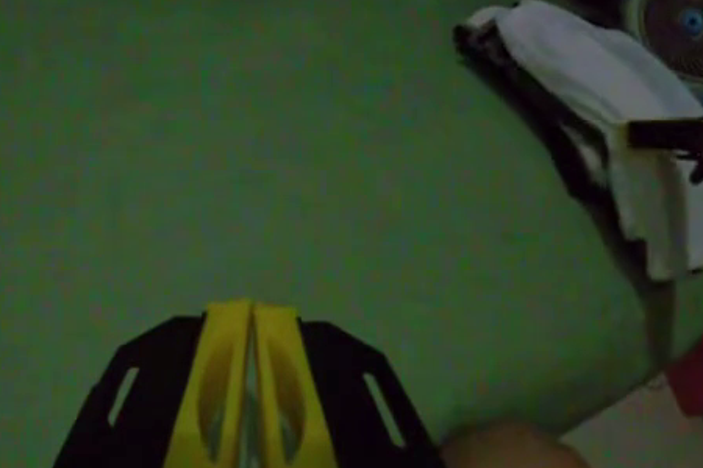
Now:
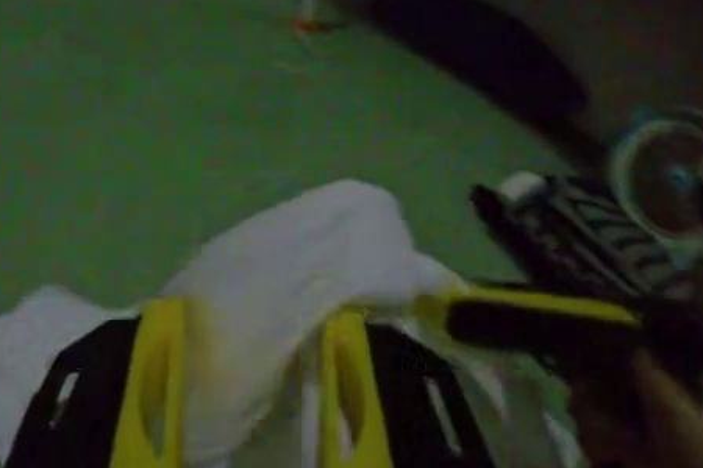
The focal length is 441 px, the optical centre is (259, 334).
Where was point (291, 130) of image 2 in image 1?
[283, 3]
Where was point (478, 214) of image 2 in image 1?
[463, 53]
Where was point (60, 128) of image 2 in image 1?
[85, 32]
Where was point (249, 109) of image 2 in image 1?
out of view
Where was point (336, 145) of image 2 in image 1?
[324, 10]
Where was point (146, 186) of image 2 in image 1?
[148, 59]
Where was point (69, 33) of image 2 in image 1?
out of view
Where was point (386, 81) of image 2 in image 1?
out of view
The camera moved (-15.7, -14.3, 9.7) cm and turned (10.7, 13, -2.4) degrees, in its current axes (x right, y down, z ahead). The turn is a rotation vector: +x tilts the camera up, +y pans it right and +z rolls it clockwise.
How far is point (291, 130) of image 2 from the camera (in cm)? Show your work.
Match in image 1: (283, 3)
Lens distortion: too large to triangulate
Depth ≈ 69.9 cm
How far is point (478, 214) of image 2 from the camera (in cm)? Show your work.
Match in image 1: (463, 53)
Lens distortion: too large to triangulate
Depth ≈ 67.3 cm
